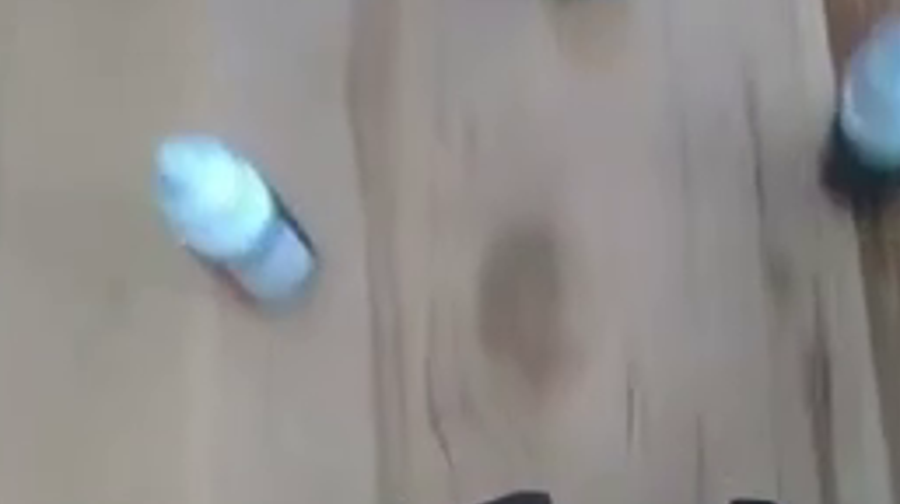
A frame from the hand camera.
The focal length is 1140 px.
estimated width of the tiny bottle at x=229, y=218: 1.7 cm
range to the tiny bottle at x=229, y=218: 19.3 cm
